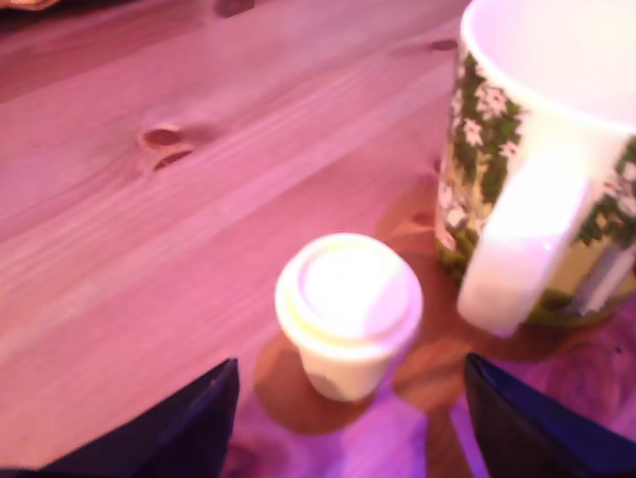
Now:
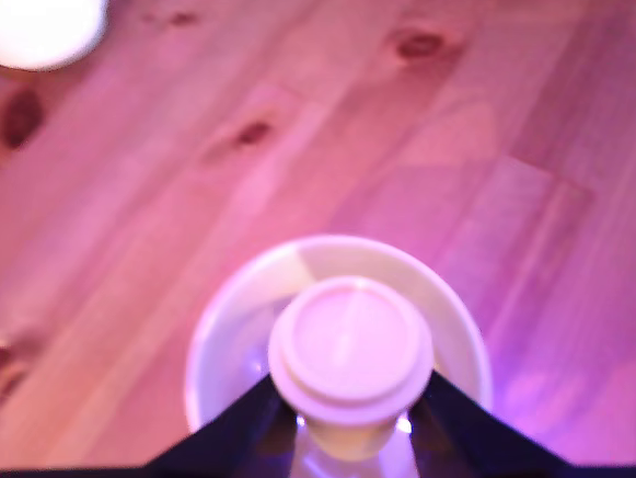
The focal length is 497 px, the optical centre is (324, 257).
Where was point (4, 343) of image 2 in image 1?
[176, 128]
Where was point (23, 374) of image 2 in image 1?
[188, 152]
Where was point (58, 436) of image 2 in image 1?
[211, 202]
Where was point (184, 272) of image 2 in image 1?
[364, 117]
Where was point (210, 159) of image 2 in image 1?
[401, 53]
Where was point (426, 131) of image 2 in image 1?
hidden
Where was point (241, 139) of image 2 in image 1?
[433, 47]
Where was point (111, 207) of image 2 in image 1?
[301, 65]
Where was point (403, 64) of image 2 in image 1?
hidden
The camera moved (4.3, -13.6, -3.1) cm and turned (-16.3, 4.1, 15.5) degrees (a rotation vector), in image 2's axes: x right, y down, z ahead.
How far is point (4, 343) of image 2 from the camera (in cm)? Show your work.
In image 1: (176, 128)
Lens distortion: small
Corrected for the turn = (176, 128) rotated by (16.3, -4.1, -15.5) degrees = (63, 15)
Shift in y = 15 - 343 = -328 px
Pixels from centre = 15 - 257 = -242 px
Depth = (focal length · move down - pixels from centre · move ahead) / shift = (497 · (-13.6) - (-242) · (-3.1)) / (-328) = (-6759.2 - 750.2) / (-328) = -7509.4 / (-328) = 22.9 cm
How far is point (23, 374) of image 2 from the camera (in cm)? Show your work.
In image 1: (188, 152)
Lens distortion: small
Corrected for the turn = (188, 152) rotated by (16.3, -4.1, -15.5) degrees = (87, 40)
Shift in y = 40 - 374 = -334 px
Pixels from centre = 40 - 257 = -217 px
Depth = (focal length · move down - pixels from centre · move ahead) / shift = (497 · (-13.6) - (-217) · (-3.1)) / (-334) = (-6759.2 - 672.7) / (-334) = -7431.9 / (-334) = 22.3 cm
